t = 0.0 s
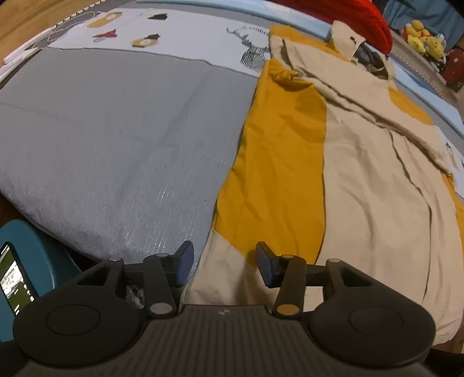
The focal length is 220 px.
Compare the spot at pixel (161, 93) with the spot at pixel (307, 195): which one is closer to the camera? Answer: The spot at pixel (307, 195) is closer.
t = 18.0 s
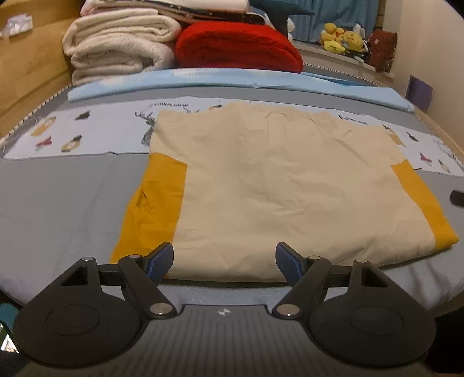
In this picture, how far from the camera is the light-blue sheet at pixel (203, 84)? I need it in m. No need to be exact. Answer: Estimated at 0.73 m.
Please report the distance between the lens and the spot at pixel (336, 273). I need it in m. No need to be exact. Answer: Maybe 0.08 m.
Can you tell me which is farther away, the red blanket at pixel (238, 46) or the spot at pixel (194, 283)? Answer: The red blanket at pixel (238, 46) is the more distant one.
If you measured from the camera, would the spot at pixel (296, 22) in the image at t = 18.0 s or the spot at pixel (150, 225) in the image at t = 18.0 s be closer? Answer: The spot at pixel (150, 225) in the image at t = 18.0 s.
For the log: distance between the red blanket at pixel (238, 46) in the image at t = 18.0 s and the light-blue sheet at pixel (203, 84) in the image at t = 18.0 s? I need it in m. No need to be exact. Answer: Roughly 0.24 m.
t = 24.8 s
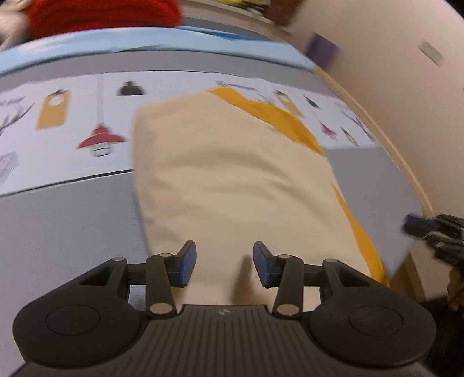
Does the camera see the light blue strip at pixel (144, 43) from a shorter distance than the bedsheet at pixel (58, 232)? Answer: No
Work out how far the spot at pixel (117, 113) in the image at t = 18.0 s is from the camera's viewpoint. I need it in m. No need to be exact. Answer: About 0.56 m from the camera.
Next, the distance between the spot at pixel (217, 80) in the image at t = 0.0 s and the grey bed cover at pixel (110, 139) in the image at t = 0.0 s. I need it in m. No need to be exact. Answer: 0.19 m or so.
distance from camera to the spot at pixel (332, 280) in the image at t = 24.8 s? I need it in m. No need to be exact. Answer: The spot at pixel (332, 280) in the image at t = 24.8 s sits about 0.07 m away.
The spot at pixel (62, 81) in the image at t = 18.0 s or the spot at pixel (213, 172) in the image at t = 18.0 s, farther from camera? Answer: The spot at pixel (62, 81) in the image at t = 18.0 s, by depth.
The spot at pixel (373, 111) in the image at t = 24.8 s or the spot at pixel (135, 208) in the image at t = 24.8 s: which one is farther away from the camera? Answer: The spot at pixel (373, 111) in the image at t = 24.8 s, I'd say.
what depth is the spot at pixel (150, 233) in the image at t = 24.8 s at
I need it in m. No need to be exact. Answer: I'd say 0.18 m.
